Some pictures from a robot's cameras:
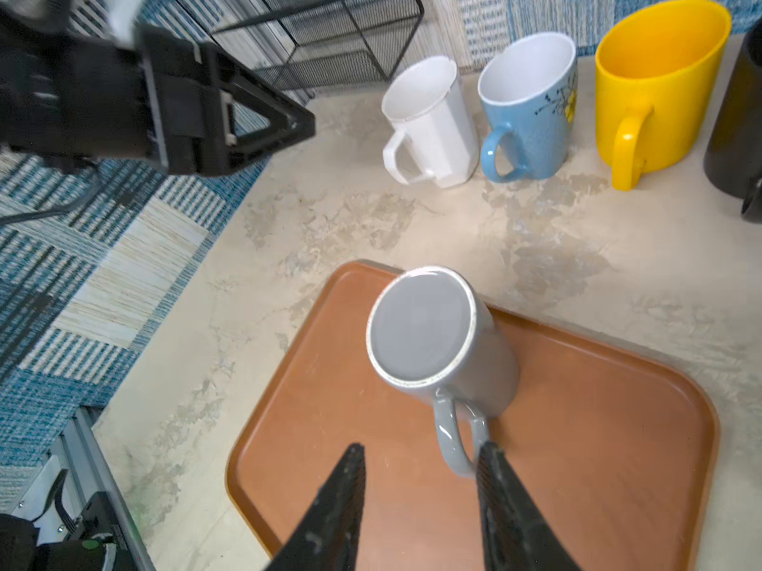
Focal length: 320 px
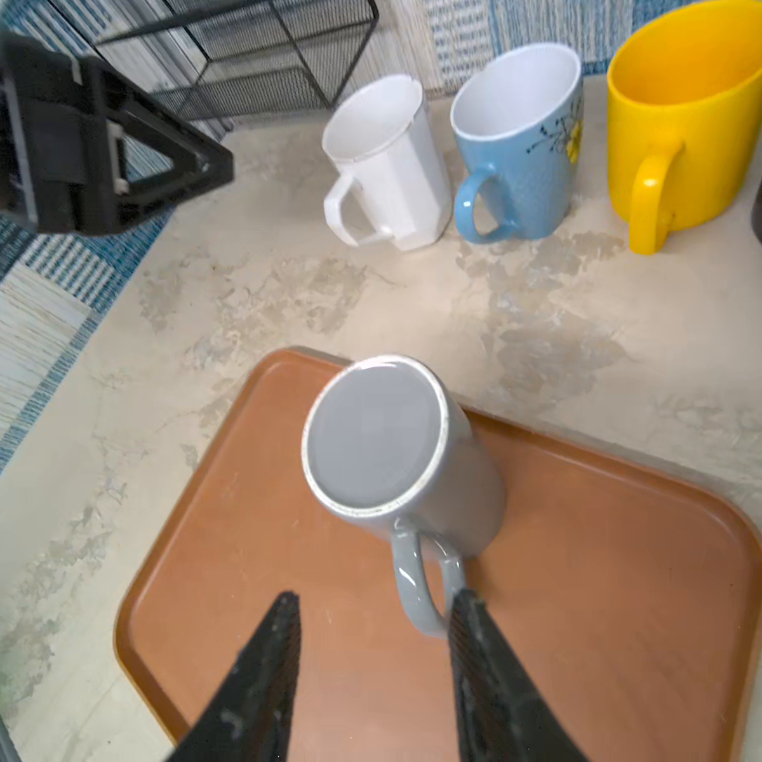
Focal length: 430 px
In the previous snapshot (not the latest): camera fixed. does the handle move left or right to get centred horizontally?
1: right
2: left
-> 2
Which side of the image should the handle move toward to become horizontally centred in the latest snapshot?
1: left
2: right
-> 1
